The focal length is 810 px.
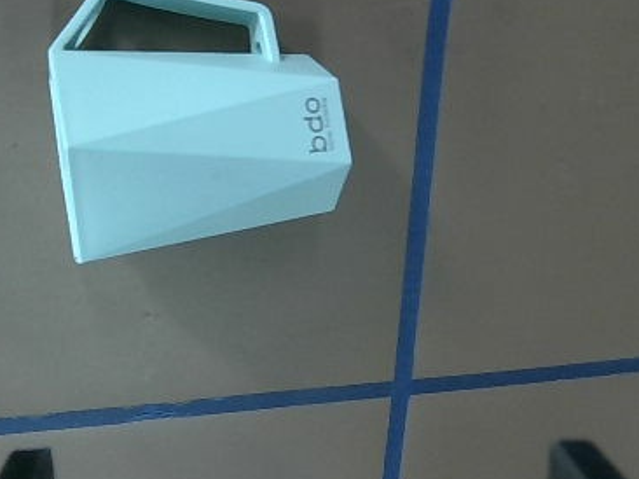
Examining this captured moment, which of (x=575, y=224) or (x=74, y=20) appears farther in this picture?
(x=575, y=224)

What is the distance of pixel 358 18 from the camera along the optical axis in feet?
1.150

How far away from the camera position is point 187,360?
15.59 inches

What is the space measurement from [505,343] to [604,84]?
5.62 inches

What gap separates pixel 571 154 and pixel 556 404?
0.147 meters

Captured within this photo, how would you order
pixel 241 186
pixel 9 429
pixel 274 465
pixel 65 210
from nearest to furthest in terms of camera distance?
1. pixel 241 186
2. pixel 65 210
3. pixel 9 429
4. pixel 274 465

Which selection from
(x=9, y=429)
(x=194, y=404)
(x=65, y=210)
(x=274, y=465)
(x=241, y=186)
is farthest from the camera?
(x=274, y=465)

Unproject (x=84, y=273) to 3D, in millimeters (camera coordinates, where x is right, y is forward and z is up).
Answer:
(-106, 361, -16)

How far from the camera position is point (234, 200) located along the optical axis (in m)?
0.291

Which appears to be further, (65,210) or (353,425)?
(353,425)

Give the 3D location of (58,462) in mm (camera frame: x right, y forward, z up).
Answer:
(-128, 398, -110)

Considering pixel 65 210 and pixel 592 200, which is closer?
pixel 65 210

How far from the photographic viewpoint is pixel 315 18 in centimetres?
34.5

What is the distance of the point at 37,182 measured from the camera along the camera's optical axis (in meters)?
0.337

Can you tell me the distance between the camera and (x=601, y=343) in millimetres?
466

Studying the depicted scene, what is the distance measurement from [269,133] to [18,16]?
0.115 metres

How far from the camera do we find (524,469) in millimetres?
489

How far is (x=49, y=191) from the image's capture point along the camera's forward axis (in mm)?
341

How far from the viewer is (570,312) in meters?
0.451

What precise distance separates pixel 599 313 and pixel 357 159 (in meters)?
0.171

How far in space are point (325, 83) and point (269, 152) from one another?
3.7cm

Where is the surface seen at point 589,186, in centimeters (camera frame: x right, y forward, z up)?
(13.4, 42.2, 2.7)

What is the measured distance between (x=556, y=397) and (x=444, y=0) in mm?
235
